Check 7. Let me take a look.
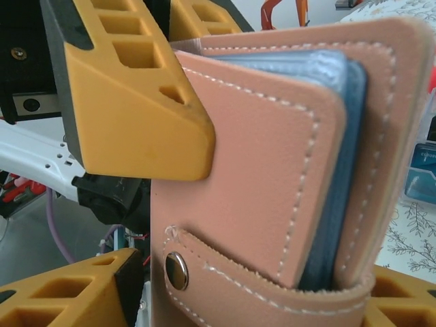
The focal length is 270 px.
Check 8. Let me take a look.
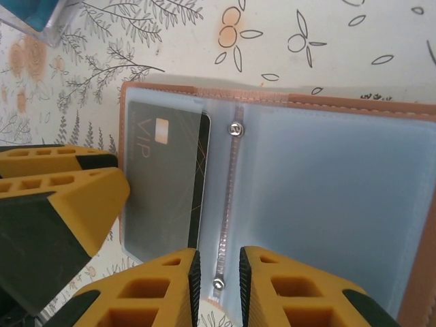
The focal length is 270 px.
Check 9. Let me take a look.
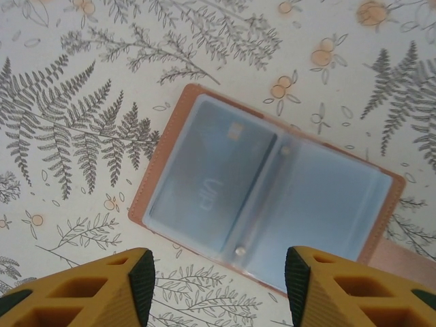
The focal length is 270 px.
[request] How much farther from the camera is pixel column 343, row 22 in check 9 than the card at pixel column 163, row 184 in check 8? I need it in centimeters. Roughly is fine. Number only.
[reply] 5
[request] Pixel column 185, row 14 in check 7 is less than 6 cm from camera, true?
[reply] Nope
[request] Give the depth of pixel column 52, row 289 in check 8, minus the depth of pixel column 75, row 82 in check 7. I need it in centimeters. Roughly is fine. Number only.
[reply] 6
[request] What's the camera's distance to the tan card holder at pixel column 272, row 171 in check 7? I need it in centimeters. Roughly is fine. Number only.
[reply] 5
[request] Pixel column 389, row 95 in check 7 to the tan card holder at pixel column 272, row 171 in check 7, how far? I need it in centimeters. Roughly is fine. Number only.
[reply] 2
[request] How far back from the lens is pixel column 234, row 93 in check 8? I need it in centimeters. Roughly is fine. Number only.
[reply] 12
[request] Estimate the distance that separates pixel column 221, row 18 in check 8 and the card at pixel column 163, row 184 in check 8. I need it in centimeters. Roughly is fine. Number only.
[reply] 8
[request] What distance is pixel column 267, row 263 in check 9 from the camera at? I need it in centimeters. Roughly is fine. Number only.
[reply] 18
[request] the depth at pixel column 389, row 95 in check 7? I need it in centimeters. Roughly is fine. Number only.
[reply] 4
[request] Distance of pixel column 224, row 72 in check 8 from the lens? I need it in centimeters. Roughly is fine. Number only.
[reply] 12
